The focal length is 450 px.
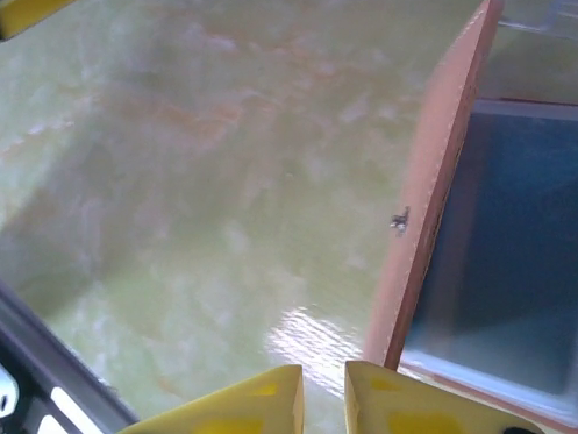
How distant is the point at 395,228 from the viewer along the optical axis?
0.17 meters

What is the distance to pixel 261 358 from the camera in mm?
203

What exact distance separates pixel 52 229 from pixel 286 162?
170mm

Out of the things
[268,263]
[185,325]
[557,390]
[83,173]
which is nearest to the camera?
[557,390]

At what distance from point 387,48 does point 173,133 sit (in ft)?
0.39

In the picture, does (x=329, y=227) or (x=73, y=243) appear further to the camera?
(x=73, y=243)

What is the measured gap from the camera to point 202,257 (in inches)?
8.79

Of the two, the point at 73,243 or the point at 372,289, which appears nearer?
the point at 372,289

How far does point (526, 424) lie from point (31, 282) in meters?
0.30

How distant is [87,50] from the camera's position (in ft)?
0.92

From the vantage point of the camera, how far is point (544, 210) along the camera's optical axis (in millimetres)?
143

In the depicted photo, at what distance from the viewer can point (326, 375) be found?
18.6 cm

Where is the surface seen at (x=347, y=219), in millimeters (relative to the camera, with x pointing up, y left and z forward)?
(-1, -24, 186)

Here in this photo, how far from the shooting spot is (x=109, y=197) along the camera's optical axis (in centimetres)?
26.1

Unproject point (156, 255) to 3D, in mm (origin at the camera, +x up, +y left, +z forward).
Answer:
(-20, 69, 239)

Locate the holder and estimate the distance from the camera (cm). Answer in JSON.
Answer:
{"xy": [533, 276], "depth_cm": 14.4}

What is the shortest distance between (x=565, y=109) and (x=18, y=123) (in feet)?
1.06

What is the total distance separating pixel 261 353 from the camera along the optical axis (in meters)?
0.20
